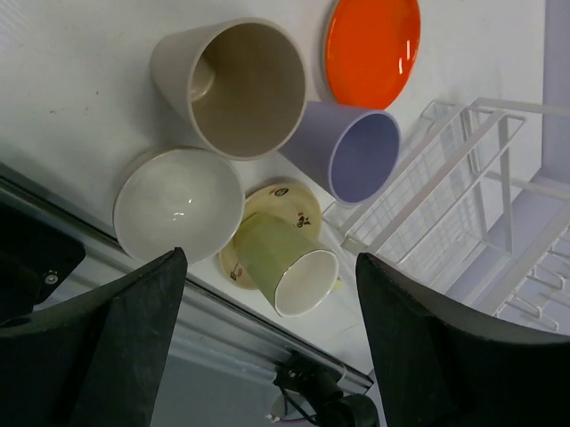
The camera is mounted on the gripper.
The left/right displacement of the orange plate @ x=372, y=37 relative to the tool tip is 0.103 m to the right.
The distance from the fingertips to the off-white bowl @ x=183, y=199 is 0.241 m.
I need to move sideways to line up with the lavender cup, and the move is 0.069 m to the right.
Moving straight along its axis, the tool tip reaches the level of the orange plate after 0.329 m.
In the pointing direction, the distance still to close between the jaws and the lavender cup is 0.191 m.
